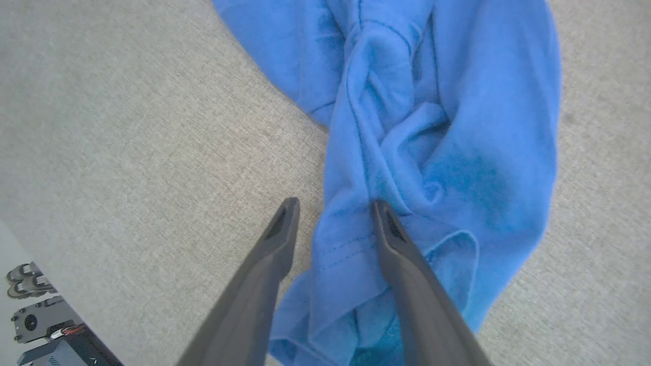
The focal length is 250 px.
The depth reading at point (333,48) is 119 mm.
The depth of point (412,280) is 71 mm.
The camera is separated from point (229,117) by 140 mm.
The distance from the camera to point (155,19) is 153 mm.
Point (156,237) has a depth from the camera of 141 mm.
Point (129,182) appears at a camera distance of 145 mm.
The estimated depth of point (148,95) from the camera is 147 mm.
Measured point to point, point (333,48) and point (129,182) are 138 mm apart.
